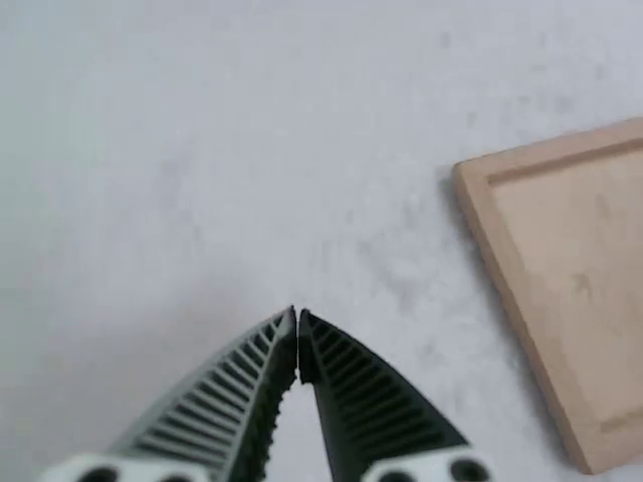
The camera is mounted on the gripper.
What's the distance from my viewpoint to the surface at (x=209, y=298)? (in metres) Looks like 0.170 metres.
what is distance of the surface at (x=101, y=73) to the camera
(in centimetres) 20.6 centimetres, roughly.
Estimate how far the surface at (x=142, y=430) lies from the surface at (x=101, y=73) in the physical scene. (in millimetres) The distance is about 178 millimetres.
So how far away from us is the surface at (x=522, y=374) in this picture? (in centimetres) That's 15.9 centimetres.
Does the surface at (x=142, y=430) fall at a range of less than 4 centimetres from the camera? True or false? false
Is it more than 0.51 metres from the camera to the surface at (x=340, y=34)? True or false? false
